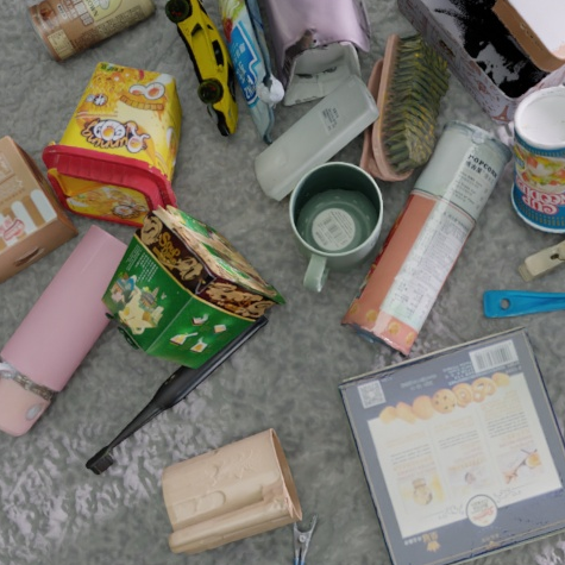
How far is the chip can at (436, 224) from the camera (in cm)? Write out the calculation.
Edges: (486, 130), (376, 339)
Real size across the line of sight ≈ 21.8 cm
Size in pixels = √((486 - 376)² + (339 - 130)²) = 236 px
Focal length ≈ 1090 px
Depth = focal length · real size / size in pixels = 1090 · 21.8 / 236 = 100.7 cm
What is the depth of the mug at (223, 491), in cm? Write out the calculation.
Edges: (166, 511), (291, 474)
Real size across the line of sight ≈ 11.2 cm
Size in pixels = √((291 - 166)² + (511 - 474)²) = 130 px
Depth = focal length · real size / size in pixels = 1090 · 11.2 / 130 = 93.9 cm
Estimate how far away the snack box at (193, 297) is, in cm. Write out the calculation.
Edges: (155, 209), (264, 321)
Real size across the line of sight ≈ 14.0 cm
Size in pixels = √((264 - 155)² + (321 - 209)²) = 156 px
Depth = focal length · real size / size in pixels = 1090 · 14.0 / 156 = 97.8 cm
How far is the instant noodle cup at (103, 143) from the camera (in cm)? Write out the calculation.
Edges: (110, 62), (110, 221)
Real size across the line of sight ≈ 14.8 cm
Size in pixels = 221 - 62 = 159 px
Depth = focal length · real size / size in pixels = 1090 · 14.8 / 159 = 101.5 cm
